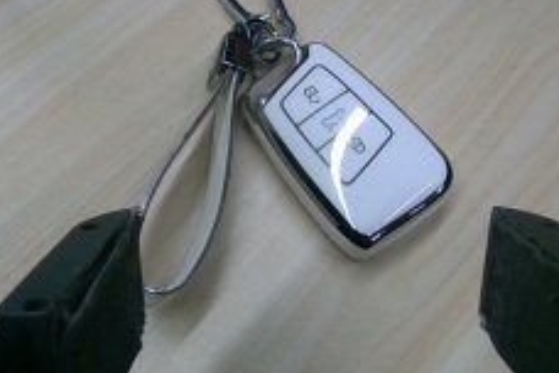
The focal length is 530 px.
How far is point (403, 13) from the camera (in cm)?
20.0
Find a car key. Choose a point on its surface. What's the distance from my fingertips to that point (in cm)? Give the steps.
Where the fingertips would meet: pixel (317, 239), depth ≈ 11.4 cm
Car key: pixel (361, 163), depth ≈ 15.1 cm
Ahead = object depth - fingertip depth = 15.1 - 11.4 = 3.7 cm
Right of the fingertips ≈ 1.6 cm
Down from the fingertips ≈ -1.9 cm
Straight-line distance = sqrt(ahead^2 + right^2 + down^2) = sqrt(3.7^2 + 1.6^2 + (-1.9)^2) = 4.5 cm
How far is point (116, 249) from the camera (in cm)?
8.7
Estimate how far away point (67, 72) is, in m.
0.186
